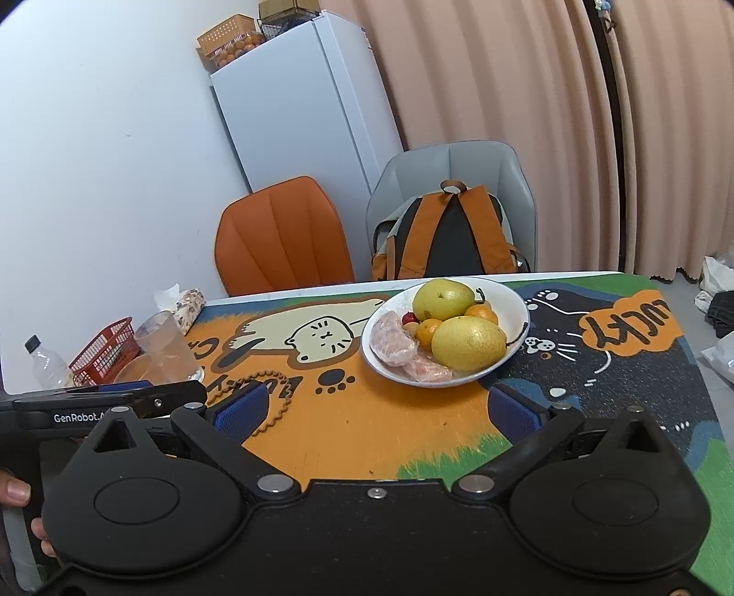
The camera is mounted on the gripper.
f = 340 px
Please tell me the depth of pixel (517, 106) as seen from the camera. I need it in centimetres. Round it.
119 centimetres

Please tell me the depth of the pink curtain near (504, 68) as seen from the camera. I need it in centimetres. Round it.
111 centimetres

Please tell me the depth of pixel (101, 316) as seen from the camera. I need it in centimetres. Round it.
71 centimetres

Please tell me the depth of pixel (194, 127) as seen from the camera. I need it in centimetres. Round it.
102 centimetres

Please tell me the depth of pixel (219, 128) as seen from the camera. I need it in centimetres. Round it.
113 centimetres

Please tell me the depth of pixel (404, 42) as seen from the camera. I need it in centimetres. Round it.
118 centimetres

